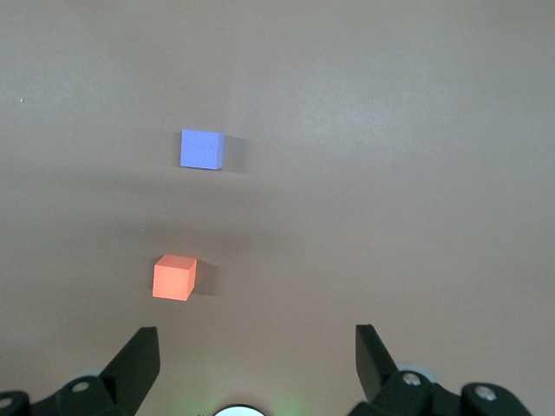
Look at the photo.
viewer distance to the orange block at (174, 277)	60.0 cm
point (132, 156) z-depth	61.5 cm
the purple block at (204, 150) distance from viewpoint	55.4 cm
measured depth of point (375, 293)	65.8 cm
